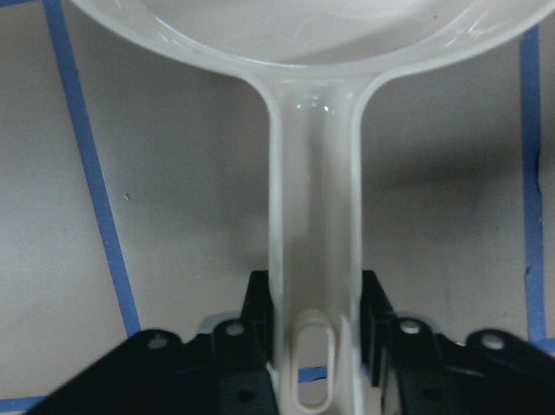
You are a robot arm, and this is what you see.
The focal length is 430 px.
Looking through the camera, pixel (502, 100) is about 0.220 m away.
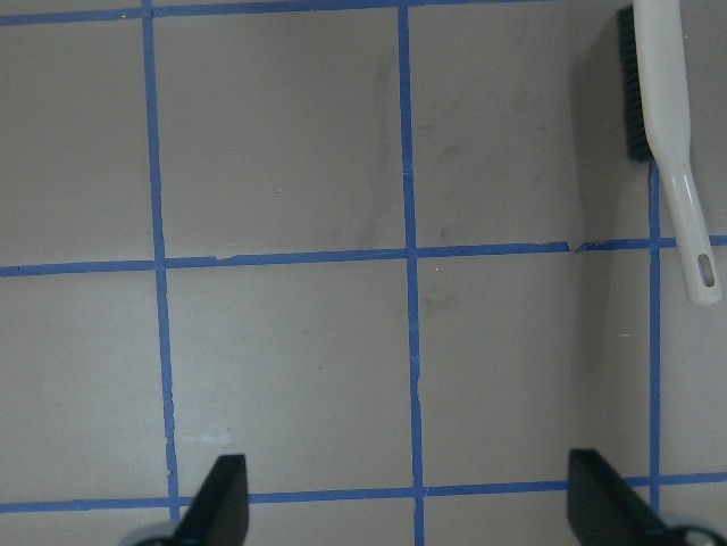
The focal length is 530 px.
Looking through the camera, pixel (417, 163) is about 0.505 m away.
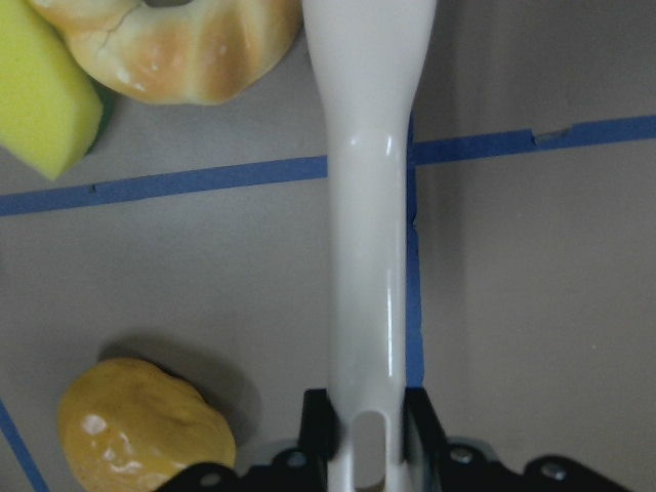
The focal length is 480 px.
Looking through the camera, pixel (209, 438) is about 0.234 m away.
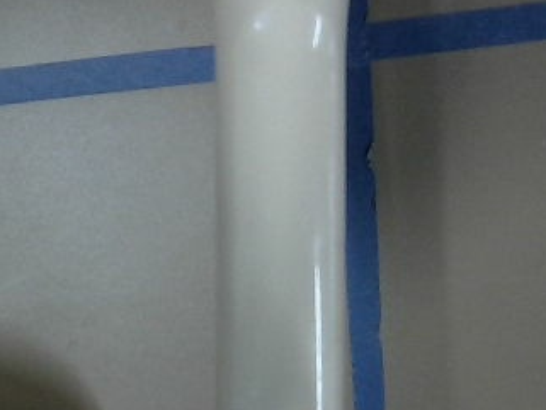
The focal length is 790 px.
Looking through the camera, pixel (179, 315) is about 0.239 m away.
